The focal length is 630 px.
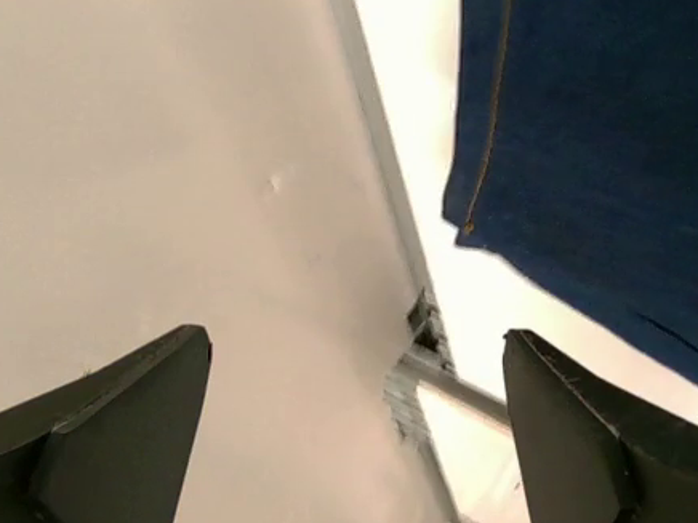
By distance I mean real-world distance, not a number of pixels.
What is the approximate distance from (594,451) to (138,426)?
0.075 meters

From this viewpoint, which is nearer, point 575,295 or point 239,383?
point 575,295

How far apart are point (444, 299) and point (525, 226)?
0.317 feet

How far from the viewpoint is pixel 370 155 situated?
35.3 centimetres

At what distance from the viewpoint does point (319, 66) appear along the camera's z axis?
1.011 ft

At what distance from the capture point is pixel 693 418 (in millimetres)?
259

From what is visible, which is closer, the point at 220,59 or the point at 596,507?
the point at 596,507

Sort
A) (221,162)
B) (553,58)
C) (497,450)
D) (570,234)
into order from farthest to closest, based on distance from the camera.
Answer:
1. (497,450)
2. (221,162)
3. (570,234)
4. (553,58)

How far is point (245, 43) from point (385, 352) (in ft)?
0.812

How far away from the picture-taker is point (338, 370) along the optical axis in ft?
1.363

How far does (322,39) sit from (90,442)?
25.0 cm

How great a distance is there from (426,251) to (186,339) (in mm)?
190

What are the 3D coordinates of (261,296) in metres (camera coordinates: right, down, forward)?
(-0.046, 0.019, 0.340)

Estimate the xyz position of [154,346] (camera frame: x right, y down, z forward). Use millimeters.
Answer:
(-39, 17, 128)

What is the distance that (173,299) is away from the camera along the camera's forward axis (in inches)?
11.65

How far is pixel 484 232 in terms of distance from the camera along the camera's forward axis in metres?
0.263

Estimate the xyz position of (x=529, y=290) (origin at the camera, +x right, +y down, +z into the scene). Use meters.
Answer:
(0.079, 0.013, 0.274)

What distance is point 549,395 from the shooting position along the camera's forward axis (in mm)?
106

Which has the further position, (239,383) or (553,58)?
(239,383)

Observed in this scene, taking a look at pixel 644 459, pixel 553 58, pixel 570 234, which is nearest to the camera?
pixel 644 459

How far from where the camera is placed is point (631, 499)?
0.071 m

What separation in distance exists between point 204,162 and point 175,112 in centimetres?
2.7

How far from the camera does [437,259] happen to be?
0.309m
